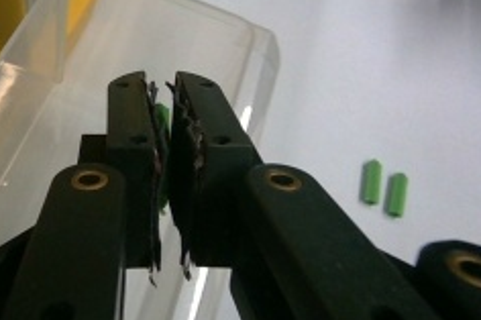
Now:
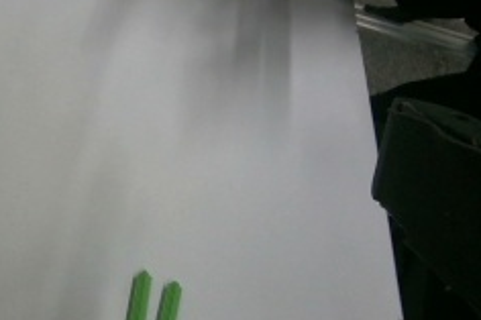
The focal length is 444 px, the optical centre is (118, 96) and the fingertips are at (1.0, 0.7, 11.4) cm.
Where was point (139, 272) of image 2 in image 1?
[370, 160]
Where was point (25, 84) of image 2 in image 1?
[255, 0]
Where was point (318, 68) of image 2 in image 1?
out of view
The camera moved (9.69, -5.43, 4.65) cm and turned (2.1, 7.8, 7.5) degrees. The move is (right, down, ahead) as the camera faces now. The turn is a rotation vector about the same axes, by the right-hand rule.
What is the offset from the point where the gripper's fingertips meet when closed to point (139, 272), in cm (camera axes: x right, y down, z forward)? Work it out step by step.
Same point in image 1: (370, 160)
Lens distortion: small
Corrected for the turn = (370, 160) rotated by (-2.1, -7.8, -7.5) degrees = (303, 144)
Disparity in x = 303 − 139 = 164 px
Pixels from centre = 303 − 118 = 185 px
Depth = (focal length × move right − pixels from centre × move ahead) ÷ disparity = (444 × 9.69 − 185 × 4.65) ÷ 164 = (4302.36 − 860.25) ÷ 164 = 3442.11 ÷ 164 = 21.0 cm
Right of the camera = (x − centre x) × depth ÷ focal length = (139 − 118) × 21.0 ÷ 444 = 1.0 cm
Down from the camera = (y − centre y) × depth ÷ focal length = (272 − 96) × 21.0 ÷ 444 = 8.3 cm
From the fingertips = (right, down, depth) − fingertips = (1.0, 8.3, 21.0) − (1.0, 0.7, 11.4) = (0.0, 7.6, 9.6) cm
Between the fingers? no
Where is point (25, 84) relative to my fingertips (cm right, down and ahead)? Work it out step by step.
Same point in image 1: (255, 0)
Lens distortion: small
Corrected for the turn = (255, 0) rotated by (-2.1, -7.8, -7.5) degrees = (178, 7)
Disparity in x = 178 − 25 = 153 px
Pixels from centre = 178 − 118 = 60 px
Depth = (focal length × move right − pixels from centre × move ahead) ÷ disparity = (444 × 9.69 − 60 × 4.65) ÷ 153 = (4302.36 − 279) ÷ 153 = 4023.36 ÷ 153 = 26.3 cm
Right of the camera = (x − centre x) × depth ÷ focal length = (25 − 118) × 26.3 ÷ 444 = -5.5 cm
Down from the camera = (y − centre y) × depth ÷ focal length = (84 − 96) × 26.3 ÷ 444 = -0.7 cm
From the fingertips = (right, down, depth) − fingertips = (-5.5, -0.7, 26.3) − (1.0, 0.7, 11.4) = (-6.5, -1.4, 14.9) cm
Between the fingers? no
